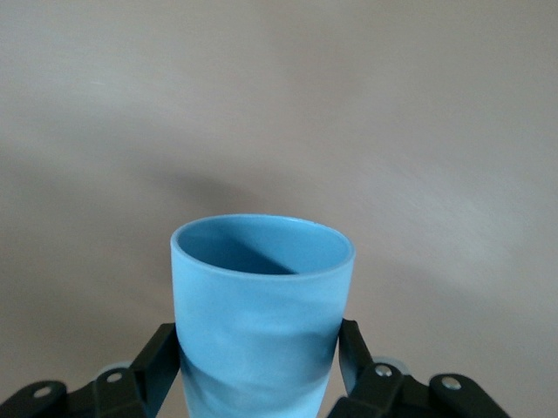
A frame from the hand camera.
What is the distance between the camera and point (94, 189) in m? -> Around 0.36 metres.
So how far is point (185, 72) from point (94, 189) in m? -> Around 0.16 metres, point to point.
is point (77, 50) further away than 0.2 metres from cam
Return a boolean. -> True
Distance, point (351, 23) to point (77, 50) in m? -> Approximately 0.28 metres.
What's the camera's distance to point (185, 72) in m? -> It's about 0.34 metres away.
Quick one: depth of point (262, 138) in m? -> Somewhere near 0.34 metres.
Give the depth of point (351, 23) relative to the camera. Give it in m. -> That's 0.32 metres.
